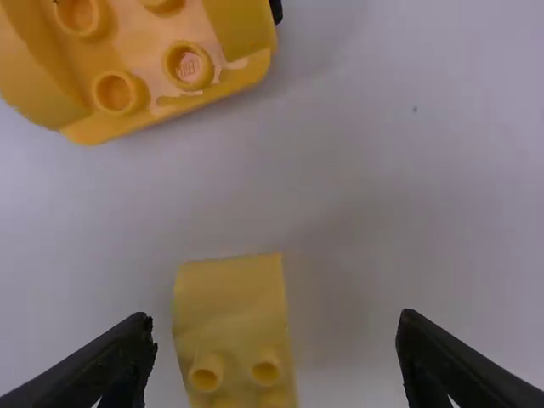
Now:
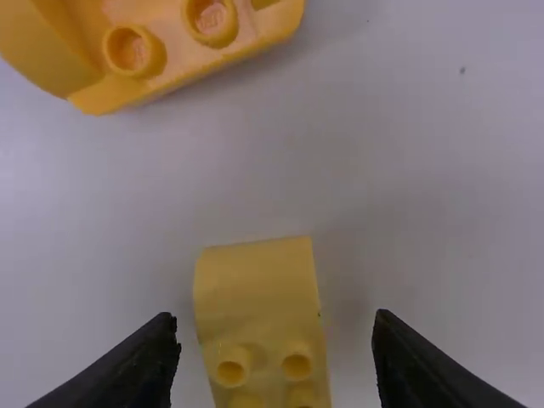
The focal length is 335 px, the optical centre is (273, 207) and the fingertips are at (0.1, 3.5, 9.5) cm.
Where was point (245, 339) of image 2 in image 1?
[218, 347]
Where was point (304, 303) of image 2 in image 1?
[272, 315]
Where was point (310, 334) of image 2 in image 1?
[278, 344]
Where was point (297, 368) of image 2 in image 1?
[265, 375]
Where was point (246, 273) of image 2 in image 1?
[220, 286]
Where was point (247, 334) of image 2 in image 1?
[220, 342]
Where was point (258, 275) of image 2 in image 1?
[231, 289]
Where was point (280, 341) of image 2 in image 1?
[251, 350]
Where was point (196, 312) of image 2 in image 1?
[174, 321]
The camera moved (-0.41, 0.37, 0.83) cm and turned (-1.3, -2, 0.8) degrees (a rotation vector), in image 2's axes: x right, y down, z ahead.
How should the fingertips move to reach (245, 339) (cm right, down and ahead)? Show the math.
Match in image 1: (218, 347)
Lens distortion: small
With the camera's turn undone = (218, 347) rotated by (1.3, 2, -0.8) degrees = (232, 338)
Shift in x = 232 - 245 = -13 px
Pixels from centre = 232 - 273 = -41 px
Depth = (focal length * move right - pixels from centre * move ahead) / shift = (335 * (-0.41) - (-41) * 0.83) / (-13) = (-137.35 - (-34.03)) / (-13) = -103.32 / (-13) = 7.9 cm
Right of the camera = (x - centre x) * depth / focal length = (245 - 273) * 7.9 / 335 = -0.7 cm
Down from the camera = (y - centre y) * depth / focal length = (339 - 207) * 7.9 / 335 = 3.1 cm
From the fingertips = (right, down, depth) - fingertips = (-0.7, 3.1, 7.9) - (0.1, 3.5, 9.5) = (-0.8, -0.4, -1.6) cm
Between the fingers? maybe
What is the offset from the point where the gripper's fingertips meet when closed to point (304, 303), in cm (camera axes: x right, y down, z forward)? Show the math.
Match in image 1: (272, 315)
Lens distortion: small
With the camera's turn undone = (272, 315) rotated by (1.3, 2, -0.8) degrees = (285, 307)
Shift in x = 285 - 304 = -19 px
Pixels from centre = 285 - 273 = 12 px
Depth = (focal length * move right - pixels from centre * move ahead) / shift = (335 * (-0.41) - 12 * 0.83) / (-19) = (-137.35 - 9.96) / (-19) = -147.31 / (-19) = 7.8 cm
Right of the camera = (x - centre x) * depth / focal length = (304 - 273) * 7.8 / 335 = 0.7 cm
Down from the camera = (y - centre y) * depth / focal length = (303 - 207) * 7.8 / 335 = 2.2 cm
From the fingertips = (right, down, depth) - fingertips = (0.7, 2.2, 7.8) - (0.1, 3.5, 9.5) = (0.6, -1.3, -1.7) cm
Between the fingers? no
